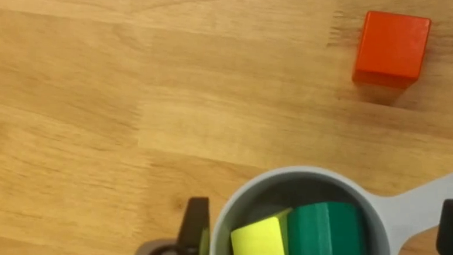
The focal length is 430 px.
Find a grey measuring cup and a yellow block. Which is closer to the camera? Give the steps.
Grey measuring cup: pixel (401, 216), depth ≈ 19.3 cm
Yellow block: pixel (260, 238), depth ≈ 22.5 cm
Compare the depths: 19.3 < 22.5
Answer: grey measuring cup
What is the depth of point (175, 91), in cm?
27.4
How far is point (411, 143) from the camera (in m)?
0.249
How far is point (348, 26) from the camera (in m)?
0.256
